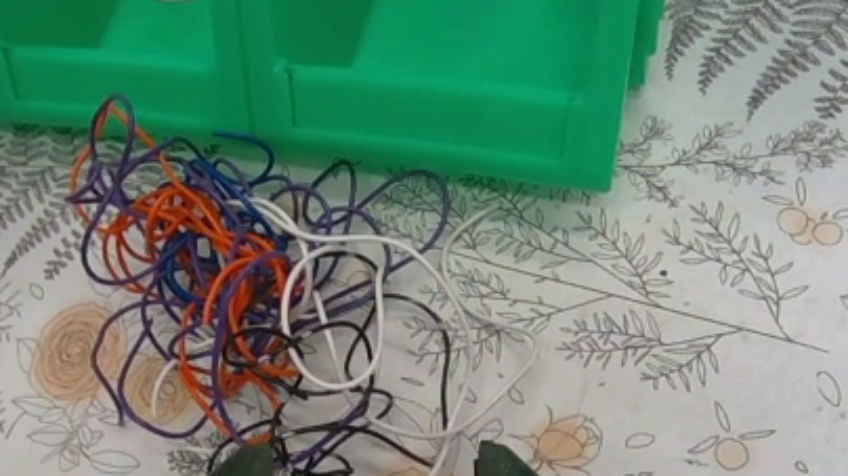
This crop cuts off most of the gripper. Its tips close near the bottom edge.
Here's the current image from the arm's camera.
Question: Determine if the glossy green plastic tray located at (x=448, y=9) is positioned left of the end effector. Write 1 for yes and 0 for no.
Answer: 0

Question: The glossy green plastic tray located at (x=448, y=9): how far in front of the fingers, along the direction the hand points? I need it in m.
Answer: 0.221 m.

